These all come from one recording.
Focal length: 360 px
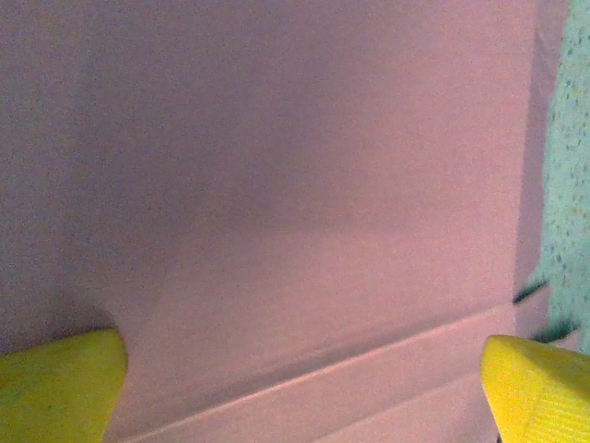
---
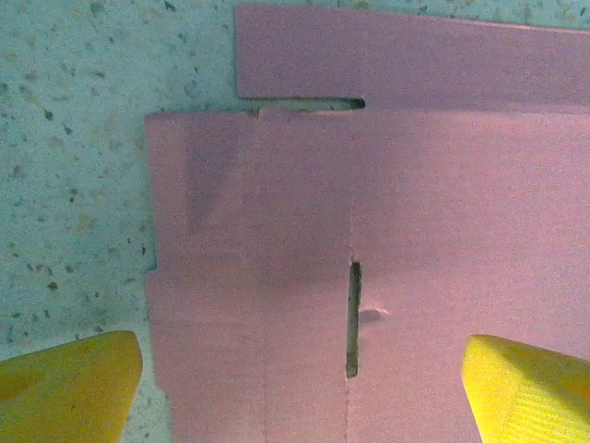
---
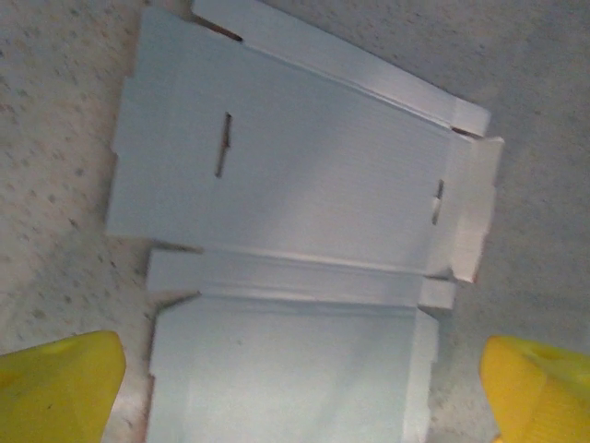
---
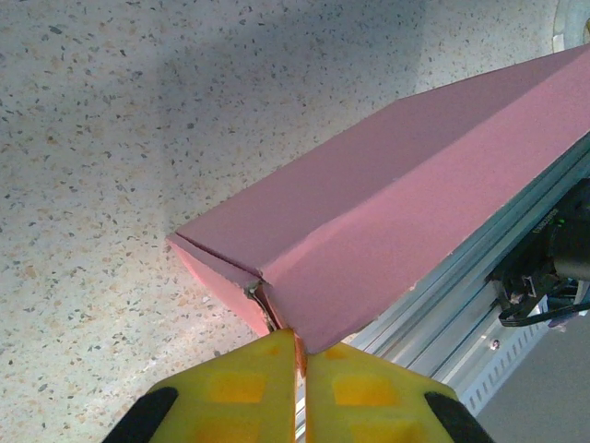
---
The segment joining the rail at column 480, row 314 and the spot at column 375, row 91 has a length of 23.9 cm.
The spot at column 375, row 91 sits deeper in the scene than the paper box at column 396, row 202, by 15.4 cm.
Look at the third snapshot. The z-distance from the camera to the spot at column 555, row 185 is 40.6 cm.
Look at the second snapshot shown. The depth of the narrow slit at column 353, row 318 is 12.0 cm.
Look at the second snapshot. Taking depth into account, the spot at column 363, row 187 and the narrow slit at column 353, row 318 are 4.4 cm apart.
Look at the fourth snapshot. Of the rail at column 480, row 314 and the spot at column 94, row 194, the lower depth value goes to the spot at column 94, row 194.
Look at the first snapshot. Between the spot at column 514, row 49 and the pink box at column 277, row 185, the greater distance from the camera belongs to the spot at column 514, row 49.
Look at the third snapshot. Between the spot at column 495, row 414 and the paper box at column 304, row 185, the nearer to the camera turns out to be the spot at column 495, row 414.
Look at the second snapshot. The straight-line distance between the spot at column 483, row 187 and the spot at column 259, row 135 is 7.7 cm.
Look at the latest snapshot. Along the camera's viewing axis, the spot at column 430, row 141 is 13.4 cm out.
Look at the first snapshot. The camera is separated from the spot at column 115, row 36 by 8.1 cm.
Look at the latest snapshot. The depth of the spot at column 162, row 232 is 20.0 cm.
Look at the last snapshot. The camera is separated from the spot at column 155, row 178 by 19.6 cm.
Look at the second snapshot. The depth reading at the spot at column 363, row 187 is 11.1 cm.
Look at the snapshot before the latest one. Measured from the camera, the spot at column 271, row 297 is 24.4 cm away.
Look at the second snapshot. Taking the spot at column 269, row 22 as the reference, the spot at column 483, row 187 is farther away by 2.4 cm.
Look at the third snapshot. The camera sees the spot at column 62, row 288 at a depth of 18.7 cm.
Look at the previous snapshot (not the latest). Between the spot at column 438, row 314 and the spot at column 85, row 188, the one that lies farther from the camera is the spot at column 438, row 314.
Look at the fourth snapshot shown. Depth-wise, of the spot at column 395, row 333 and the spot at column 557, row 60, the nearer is the spot at column 557, row 60.
